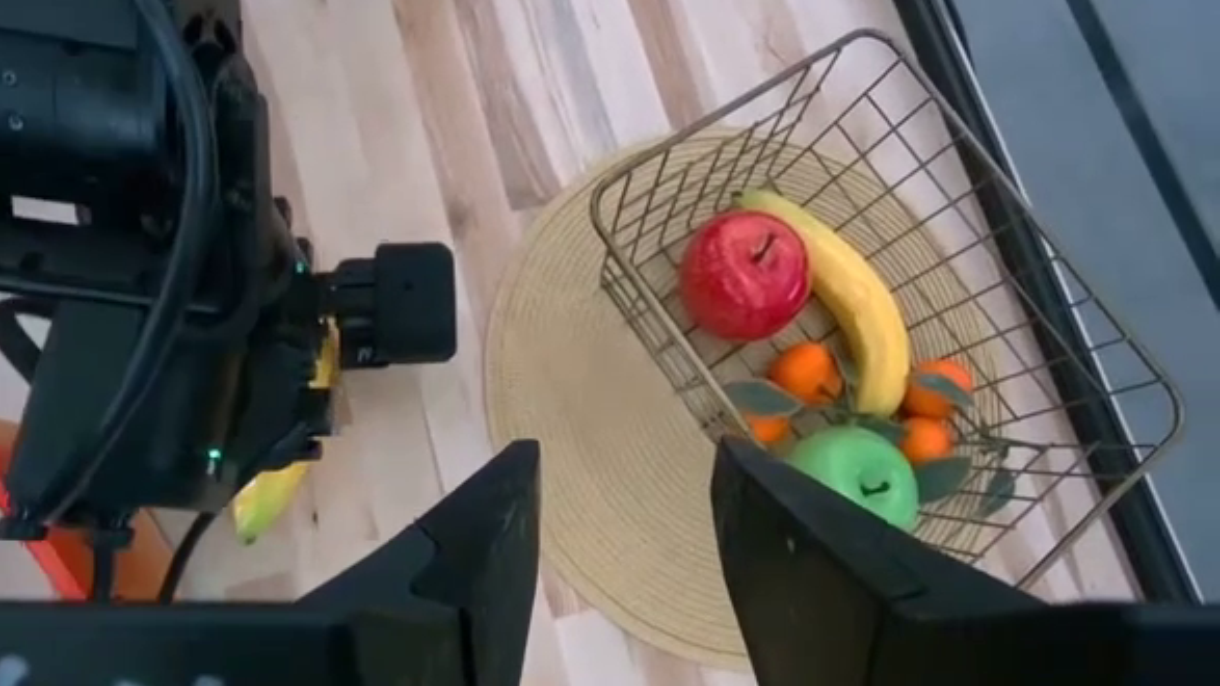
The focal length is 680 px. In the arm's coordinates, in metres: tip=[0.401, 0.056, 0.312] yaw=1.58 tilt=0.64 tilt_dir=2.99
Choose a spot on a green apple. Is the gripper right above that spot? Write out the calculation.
Green apple: pixel (851, 475)
Going straight down, the gripper lands at: (520, 523)
Gap right in the image ≈ 0.186 m
Gap up in the image ≈ 0.026 m
Image right, in the arm's axes = (cos(yaw), sin(yaw)) = (cos(1.58), sin(1.58)) = (-0.009, 1.000)
Image up, in the arm's axes = (-sin(yaw), cos(yaw)) = (-1.000, -0.009)
Move = gap right × image right + gap up × image up = 0.186 × (-0.009, 1.000) + 0.026 × (-1.000, -0.009) = (-0.028, 0.186) m
Target = tip + move = (0.401, 0.056) + (-0.028, 0.186) = (0.373, 0.242) m
Length of the move = √((-0.028)² + 0.186²) = 0.188 m
Lined up (within 0.02 m)? 0.188 ≥ 0.02, so no
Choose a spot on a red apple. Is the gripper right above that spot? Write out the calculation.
Red apple: pixel (745, 273)
Going straight down, the gripper lands at: (520, 523)
Gap right in the image ≈ 0.127 m
Gap up in the image ≈ 0.143 m
Image right, in the arm's axes = (cos(yaw), sin(yaw)) = (cos(1.58), sin(1.58)) = (-0.009, 1.000)
Image up, in the arm's axes = (-sin(yaw), cos(yaw)) = (-1.000, -0.009)
Move = gap right × image right + gap up × image up = 0.127 × (-0.009, 1.000) + 0.143 × (-1.000, -0.009) = (-0.144, 0.126) m
Target = tip + move = (0.401, 0.056) + (-0.144, 0.126) = (0.257, 0.182) m
Length of the move = √((-0.144)² + 0.126²) = 0.191 m
Lined up (within 0.02 m)? 0.191 ≥ 0.02, so no
